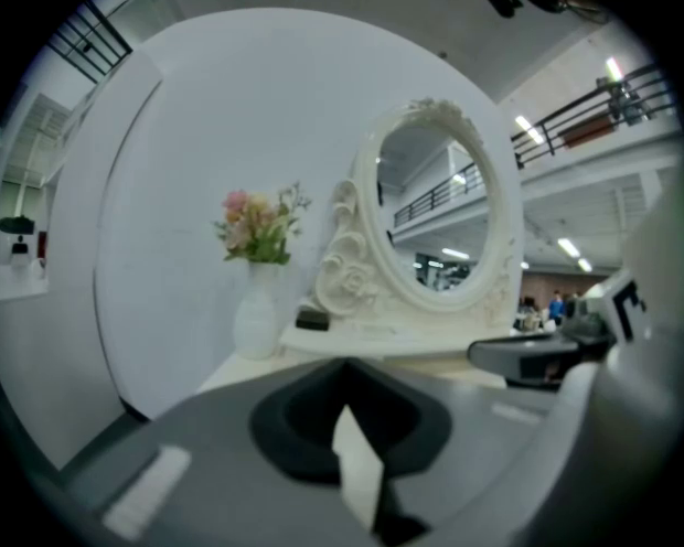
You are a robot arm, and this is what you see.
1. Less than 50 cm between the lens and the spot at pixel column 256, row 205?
Yes.
